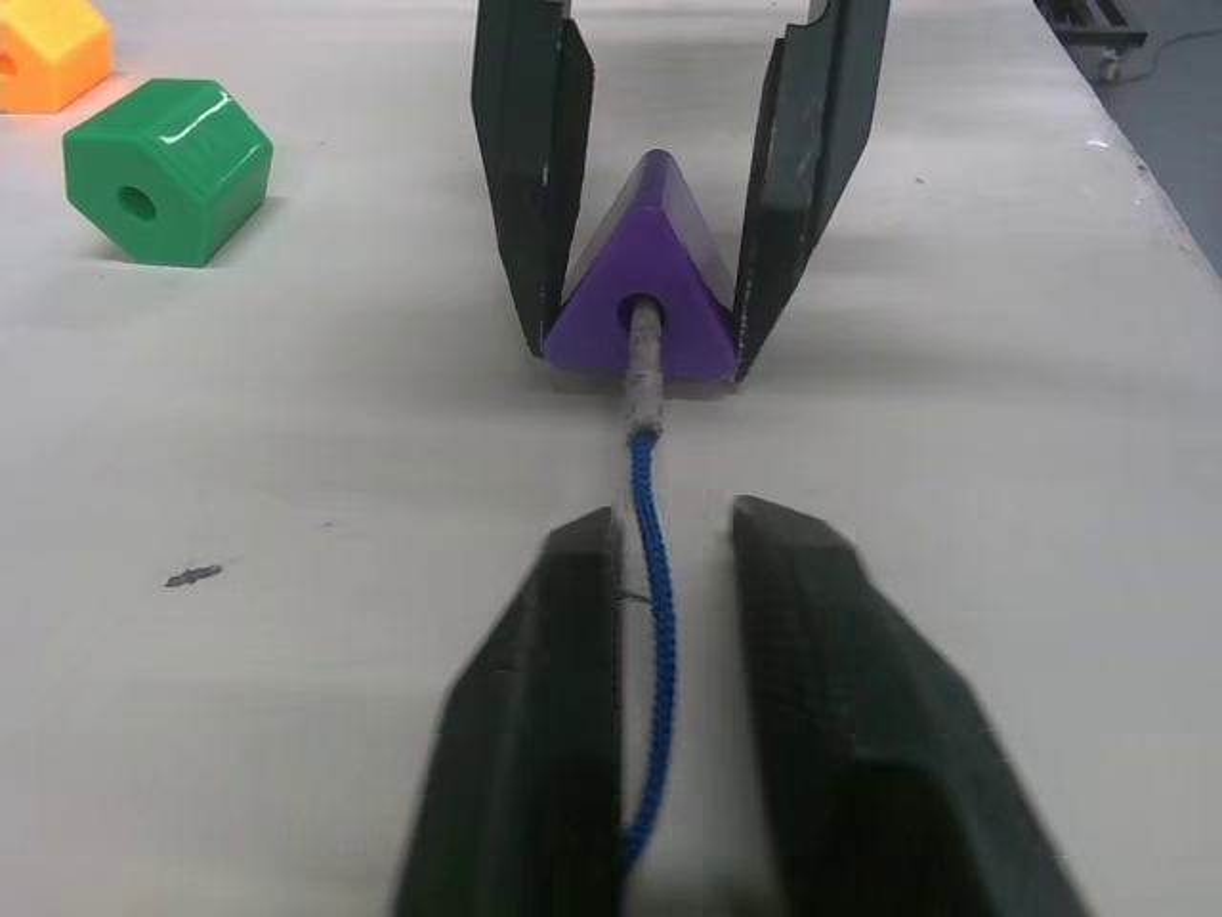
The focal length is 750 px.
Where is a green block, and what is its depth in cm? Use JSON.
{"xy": [165, 169], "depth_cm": 14.5}
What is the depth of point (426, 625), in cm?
10.0
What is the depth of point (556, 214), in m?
0.119
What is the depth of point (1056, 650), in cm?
9.6
